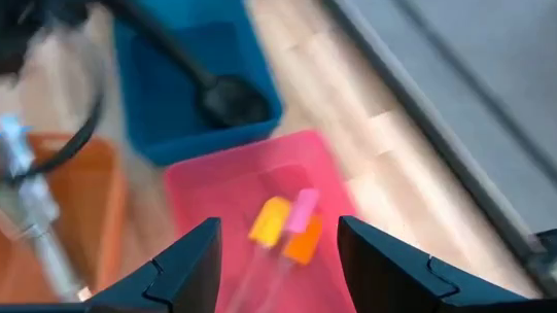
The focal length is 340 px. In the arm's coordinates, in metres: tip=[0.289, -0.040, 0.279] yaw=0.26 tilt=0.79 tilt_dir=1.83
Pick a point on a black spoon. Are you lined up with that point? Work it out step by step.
Black spoon: pixel (232, 105)
Going straight down, the gripper lands at: (263, 302)
Gap right in the image ~ -0.041 m
Gap up in the image ~ 0.238 m
Image right, in the arm's axes = (cos(yaw), sin(yaw)) = (cos(0.26), sin(0.26)) = (0.966, 0.257)
Image up, in the arm's axes = (-sin(yaw), cos(yaw)) = (-0.257, 0.966)
Move = gap right * image right + gap up * image up = -0.041 * (0.966, 0.257) + 0.238 * (-0.257, 0.966) = (-0.101, 0.219) m
Target = tip + move = (0.289, -0.040) + (-0.101, 0.219) = (0.188, 0.179) m
Length of the move = sqrt((-0.101)**2 + 0.219**2) = 0.241 m
Lined up (within 0.02 m)? 0.241 >= 0.02, so no
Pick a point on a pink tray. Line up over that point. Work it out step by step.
Pink tray: pixel (220, 184)
Going straight down, the gripper lands at: (263, 302)
Gap right in the image ~ -0.054 m
Gap up in the image ~ 0.140 m
Image right, in the arm's axes = (cos(yaw), sin(yaw)) = (cos(0.26), sin(0.26)) = (0.966, 0.257)
Image up, in the arm's axes = (-sin(yaw), cos(yaw)) = (-0.257, 0.966)
Move = gap right * image right + gap up * image up = -0.054 * (0.966, 0.257) + 0.140 * (-0.257, 0.966) = (-0.088, 0.121) m
Target = tip + move = (0.289, -0.040) + (-0.088, 0.121) = (0.201, 0.081) m
Length of the move = sqrt((-0.088)**2 + 0.121**2) = 0.150 m
Already lined up (within 0.02 m)? 0.150 >= 0.02, so no
